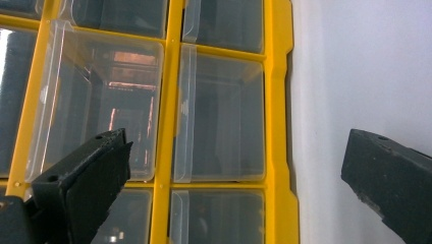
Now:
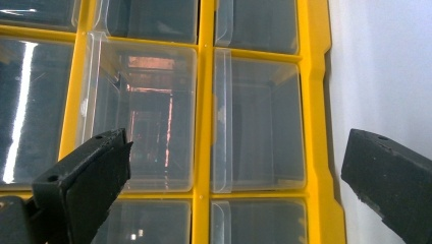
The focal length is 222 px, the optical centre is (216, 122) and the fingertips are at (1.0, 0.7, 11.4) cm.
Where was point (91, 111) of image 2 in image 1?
[51, 98]
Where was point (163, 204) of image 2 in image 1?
[125, 193]
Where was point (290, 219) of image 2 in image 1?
[249, 209]
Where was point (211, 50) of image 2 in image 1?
[178, 45]
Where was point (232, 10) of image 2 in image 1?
[200, 9]
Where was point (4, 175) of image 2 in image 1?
out of view
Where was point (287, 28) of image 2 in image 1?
[254, 29]
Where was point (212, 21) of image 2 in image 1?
[180, 18]
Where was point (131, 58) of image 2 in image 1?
[99, 50]
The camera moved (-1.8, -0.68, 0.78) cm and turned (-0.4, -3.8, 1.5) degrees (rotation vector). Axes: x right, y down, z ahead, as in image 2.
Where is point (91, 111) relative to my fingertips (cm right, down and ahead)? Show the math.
Same point in image 1: (51, 98)
Lens distortion: small
Corrected for the turn = (51, 98) rotated by (0.4, 3.8, -1.5) degrees = (72, 101)
Shift in x = 72 - 91 = -19 px
Pixels from centre = 72 - 216 = -144 px
Depth = (focal length * move right - pixels from centre * move ahead) / shift = (222 * (-1.8) - (-144) * 0.78) / (-19) = (-399.6 - (-112.32)) / (-19) = -287.28 / (-19) = 15.1 cm
Right of the camera = (x - centre x) * depth / focal length = (91 - 216) * 15.1 / 222 = -8.5 cm
Down from the camera = (y - centre y) * depth / focal length = (111 - 122) * 15.1 / 222 = -0.7 cm
Offset = (right, down, depth) - fingertips = (-8.5, -0.7, 15.1) - (1.0, 0.7, 11.4) = (-9.5, -1.4, 3.7) cm
Would closing now pinch that exact spot? no
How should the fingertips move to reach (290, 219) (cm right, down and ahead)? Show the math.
Same point in image 1: (249, 209)
Lens distortion: small
Corrected for the turn = (249, 209) rotated by (0.4, 3.8, -1.5) degrees = (266, 207)
Shift in x = 266 - 290 = -24 px
Pixels from centre = 266 - 216 = 50 px
Depth = (focal length * move right - pixels from centre * move ahead) / shift = (222 * (-1.8) - 50 * 0.78) / (-24) = (-399.6 - 39) / (-24) = -438.6 / (-24) = 18.3 cm
Right of the camera = (x - centre x) * depth / focal length = (290 - 216) * 18.3 / 222 = 6.1 cm
Down from the camera = (y - centre y) * depth / focal length = (219 - 122) * 18.3 / 222 = 8.0 cm
Offset = (right, down, depth) - fingertips = (6.1, 8.0, 18.3) - (1.0, 0.7, 11.4) = (5.1, 7.3, 6.9) cm
Would closing now pinch that exact spot? no
